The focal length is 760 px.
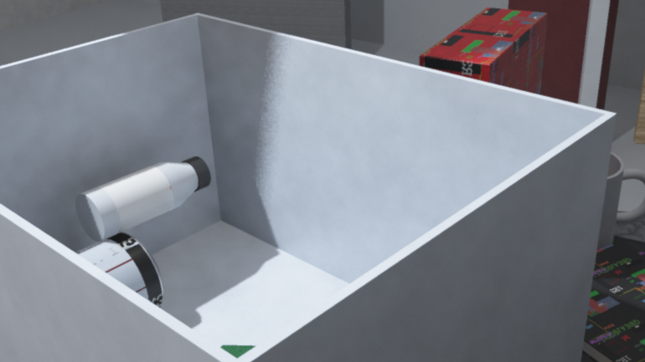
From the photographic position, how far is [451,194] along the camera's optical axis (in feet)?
1.850

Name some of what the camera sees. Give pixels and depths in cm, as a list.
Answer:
- bottle [139, 196]: 63.5 cm

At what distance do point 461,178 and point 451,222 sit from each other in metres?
0.207

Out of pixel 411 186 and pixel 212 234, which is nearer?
pixel 411 186

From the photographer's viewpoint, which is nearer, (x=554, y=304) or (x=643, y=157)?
(x=554, y=304)

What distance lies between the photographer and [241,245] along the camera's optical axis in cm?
75.2

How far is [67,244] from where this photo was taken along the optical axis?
2.196 feet

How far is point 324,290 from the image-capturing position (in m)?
0.679

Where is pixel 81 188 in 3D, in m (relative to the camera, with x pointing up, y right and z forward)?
(-0.007, -0.208, 0.663)

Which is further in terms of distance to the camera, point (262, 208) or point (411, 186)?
point (262, 208)

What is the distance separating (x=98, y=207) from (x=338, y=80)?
217mm

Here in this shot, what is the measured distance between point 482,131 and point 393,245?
0.476ft

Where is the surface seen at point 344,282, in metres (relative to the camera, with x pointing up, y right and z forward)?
(-0.091, 0.020, 0.689)

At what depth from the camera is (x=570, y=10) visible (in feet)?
7.653

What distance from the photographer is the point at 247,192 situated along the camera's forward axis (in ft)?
2.448

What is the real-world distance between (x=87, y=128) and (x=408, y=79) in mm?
281

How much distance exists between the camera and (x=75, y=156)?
650 mm

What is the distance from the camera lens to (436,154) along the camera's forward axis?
0.560 metres
